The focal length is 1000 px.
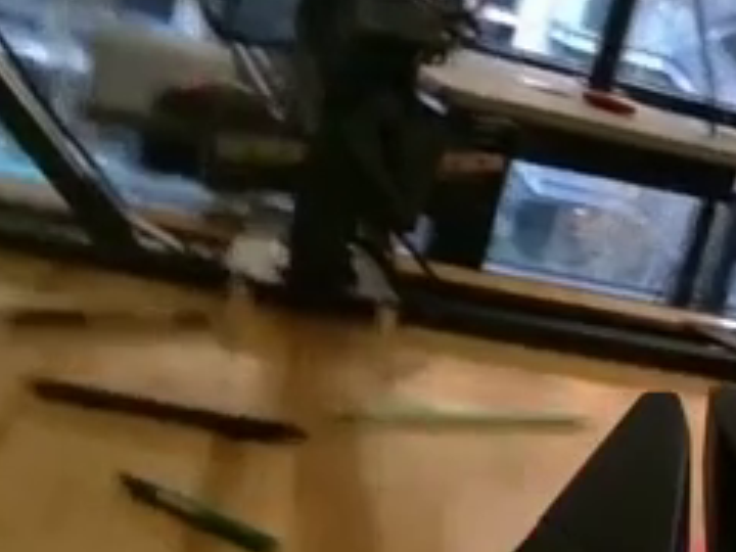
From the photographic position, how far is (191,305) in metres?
0.72

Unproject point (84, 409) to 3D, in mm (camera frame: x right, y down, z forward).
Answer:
(-139, 68, 554)

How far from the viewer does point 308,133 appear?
0.60m

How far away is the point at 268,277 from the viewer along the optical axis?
75.7cm

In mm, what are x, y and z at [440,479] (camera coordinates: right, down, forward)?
(41, 110, 547)

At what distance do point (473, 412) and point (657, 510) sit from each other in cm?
57.2

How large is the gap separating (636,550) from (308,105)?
0.56m

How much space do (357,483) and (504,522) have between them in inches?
3.08

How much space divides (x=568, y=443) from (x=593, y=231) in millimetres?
2796

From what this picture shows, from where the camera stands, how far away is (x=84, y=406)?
0.56 meters

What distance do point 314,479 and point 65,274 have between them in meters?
0.29

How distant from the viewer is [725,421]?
0.09 m

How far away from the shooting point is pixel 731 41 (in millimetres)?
3428

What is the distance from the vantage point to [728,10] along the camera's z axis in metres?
3.41

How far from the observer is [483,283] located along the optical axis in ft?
2.85

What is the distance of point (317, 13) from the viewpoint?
2.015ft

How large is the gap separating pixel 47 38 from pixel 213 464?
3271 millimetres

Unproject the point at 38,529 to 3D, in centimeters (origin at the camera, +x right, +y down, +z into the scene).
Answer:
(-13.0, 10.4, 44.9)
